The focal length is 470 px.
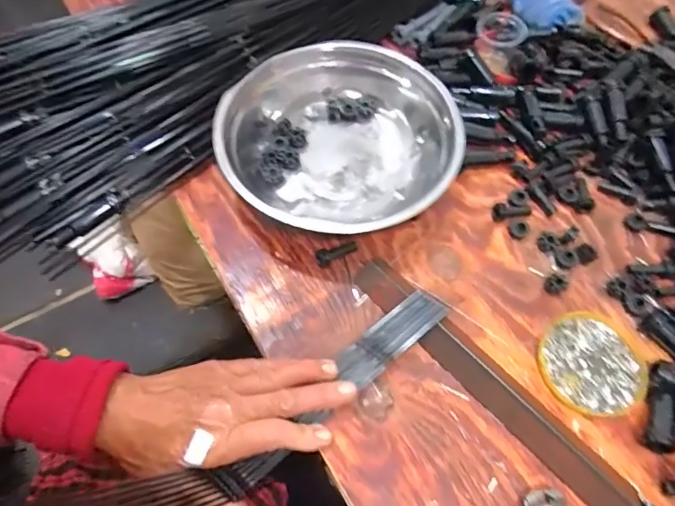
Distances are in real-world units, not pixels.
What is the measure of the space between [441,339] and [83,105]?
0.385 m

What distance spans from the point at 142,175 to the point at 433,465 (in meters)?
0.364

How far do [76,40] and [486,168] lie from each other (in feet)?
1.424

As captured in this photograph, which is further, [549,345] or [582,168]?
[582,168]

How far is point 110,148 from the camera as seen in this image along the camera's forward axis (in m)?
0.440

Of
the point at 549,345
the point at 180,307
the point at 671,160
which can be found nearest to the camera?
the point at 549,345

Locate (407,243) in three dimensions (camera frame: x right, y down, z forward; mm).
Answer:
(66, -9, 439)

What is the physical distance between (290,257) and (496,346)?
197 millimetres

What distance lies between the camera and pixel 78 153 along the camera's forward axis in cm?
43.1

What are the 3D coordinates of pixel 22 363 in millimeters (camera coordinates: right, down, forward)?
(-223, 78, 338)

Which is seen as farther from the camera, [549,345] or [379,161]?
[379,161]

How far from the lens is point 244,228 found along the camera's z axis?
44.4 centimetres

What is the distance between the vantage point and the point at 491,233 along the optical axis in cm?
44.9

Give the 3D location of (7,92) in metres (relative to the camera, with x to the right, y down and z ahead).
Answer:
(-0.294, -0.144, 0.422)

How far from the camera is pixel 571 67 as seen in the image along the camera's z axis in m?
0.538

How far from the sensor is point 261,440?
1.105 ft

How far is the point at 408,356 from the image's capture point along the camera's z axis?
394mm

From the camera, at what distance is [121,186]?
17.45 inches

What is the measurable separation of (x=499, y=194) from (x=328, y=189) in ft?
0.569

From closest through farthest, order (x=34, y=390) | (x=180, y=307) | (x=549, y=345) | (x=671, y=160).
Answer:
(x=34, y=390) → (x=549, y=345) → (x=671, y=160) → (x=180, y=307)

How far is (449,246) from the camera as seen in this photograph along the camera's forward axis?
1.447 feet

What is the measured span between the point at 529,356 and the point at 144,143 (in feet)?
1.319

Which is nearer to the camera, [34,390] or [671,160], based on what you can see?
[34,390]
